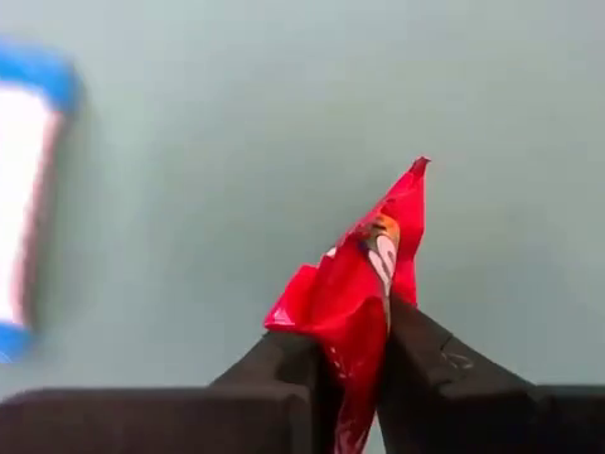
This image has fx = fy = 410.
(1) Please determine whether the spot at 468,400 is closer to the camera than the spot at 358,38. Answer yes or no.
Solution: yes
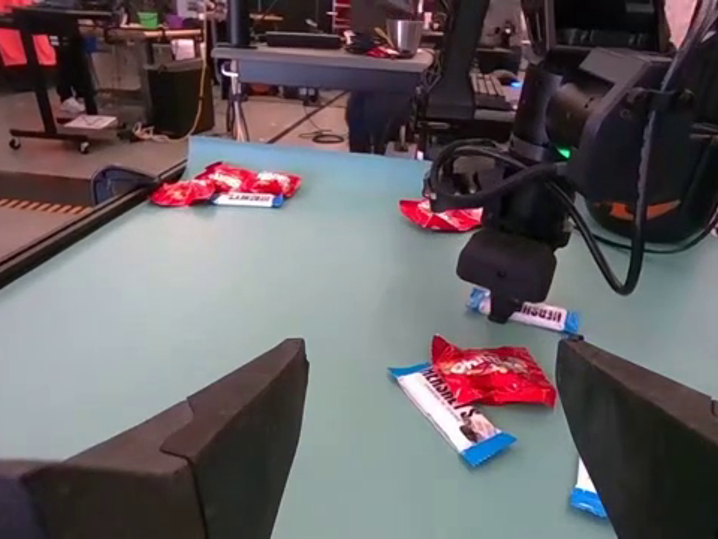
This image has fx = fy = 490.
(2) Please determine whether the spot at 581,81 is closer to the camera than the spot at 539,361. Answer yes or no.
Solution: yes
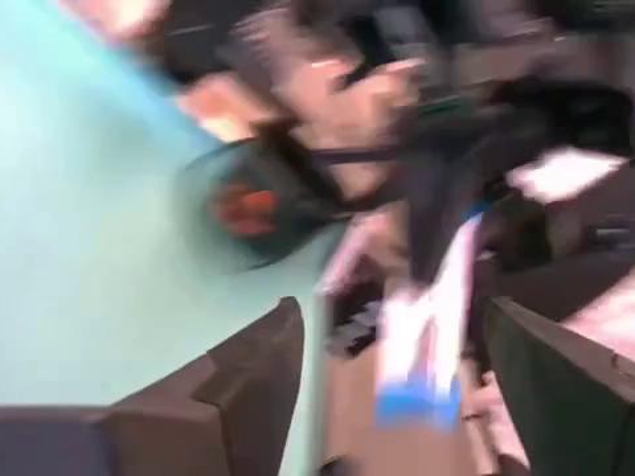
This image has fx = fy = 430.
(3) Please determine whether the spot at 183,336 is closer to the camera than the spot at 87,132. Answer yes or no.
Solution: yes
